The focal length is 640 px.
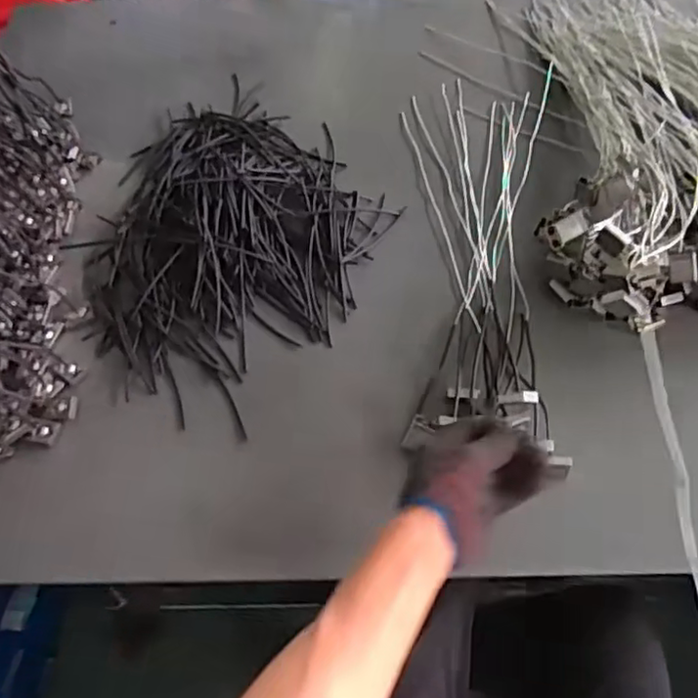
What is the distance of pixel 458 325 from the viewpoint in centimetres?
75.5

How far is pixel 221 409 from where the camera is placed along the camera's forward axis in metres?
0.73

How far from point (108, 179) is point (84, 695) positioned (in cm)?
103.8

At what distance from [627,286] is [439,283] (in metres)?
0.22

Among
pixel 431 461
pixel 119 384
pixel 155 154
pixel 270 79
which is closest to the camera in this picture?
pixel 431 461

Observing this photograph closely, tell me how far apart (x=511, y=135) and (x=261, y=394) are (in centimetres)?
53.3

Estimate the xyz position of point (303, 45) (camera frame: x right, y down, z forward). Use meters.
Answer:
(-0.079, -0.527, 1.108)

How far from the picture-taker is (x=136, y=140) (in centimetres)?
96.9

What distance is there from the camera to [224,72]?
1044mm

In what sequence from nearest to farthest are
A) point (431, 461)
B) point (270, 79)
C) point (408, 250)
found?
point (431, 461), point (408, 250), point (270, 79)

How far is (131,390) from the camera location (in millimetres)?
746

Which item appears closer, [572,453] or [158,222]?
[572,453]

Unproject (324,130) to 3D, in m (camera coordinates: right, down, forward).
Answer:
(-0.037, -0.328, 0.958)

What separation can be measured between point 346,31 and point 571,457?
2.825 feet

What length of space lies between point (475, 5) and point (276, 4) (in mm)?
364

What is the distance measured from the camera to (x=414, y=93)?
3.318ft

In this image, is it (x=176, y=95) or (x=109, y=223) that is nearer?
(x=109, y=223)

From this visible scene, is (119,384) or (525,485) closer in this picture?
(525,485)

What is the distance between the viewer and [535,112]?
0.95 meters

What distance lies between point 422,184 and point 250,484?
47.8 centimetres

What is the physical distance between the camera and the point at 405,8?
116.5 centimetres

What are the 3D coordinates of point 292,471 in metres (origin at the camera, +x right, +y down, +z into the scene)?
(-0.062, 0.135, 0.700)

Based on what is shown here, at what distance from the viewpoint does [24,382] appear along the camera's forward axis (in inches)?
29.25
